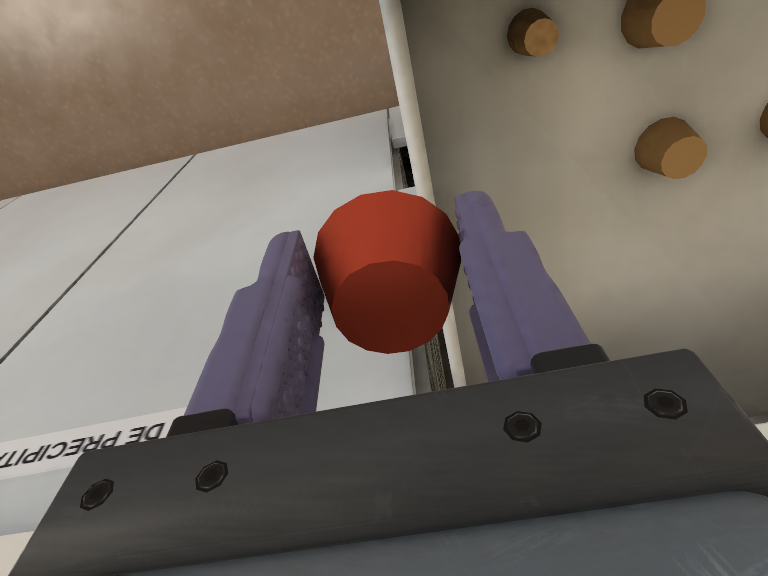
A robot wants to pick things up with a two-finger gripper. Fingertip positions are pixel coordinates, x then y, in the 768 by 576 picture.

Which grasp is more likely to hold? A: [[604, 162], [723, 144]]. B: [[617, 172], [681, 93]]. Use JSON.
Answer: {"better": "A", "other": "slips"}

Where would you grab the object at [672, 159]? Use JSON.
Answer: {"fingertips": [[633, 182], [699, 105]]}

